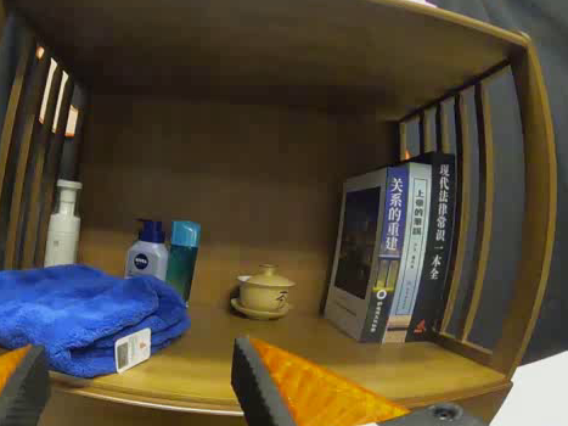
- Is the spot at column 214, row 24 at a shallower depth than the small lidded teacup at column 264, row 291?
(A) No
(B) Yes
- B
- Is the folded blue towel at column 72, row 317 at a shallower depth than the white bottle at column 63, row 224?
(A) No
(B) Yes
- B
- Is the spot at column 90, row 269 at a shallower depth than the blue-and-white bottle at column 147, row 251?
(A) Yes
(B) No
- A
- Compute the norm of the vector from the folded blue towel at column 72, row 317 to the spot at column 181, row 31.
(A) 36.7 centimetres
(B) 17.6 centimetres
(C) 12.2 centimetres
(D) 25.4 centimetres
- A
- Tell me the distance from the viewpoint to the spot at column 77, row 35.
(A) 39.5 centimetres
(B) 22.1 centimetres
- A
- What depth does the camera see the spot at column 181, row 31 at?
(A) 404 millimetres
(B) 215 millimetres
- A
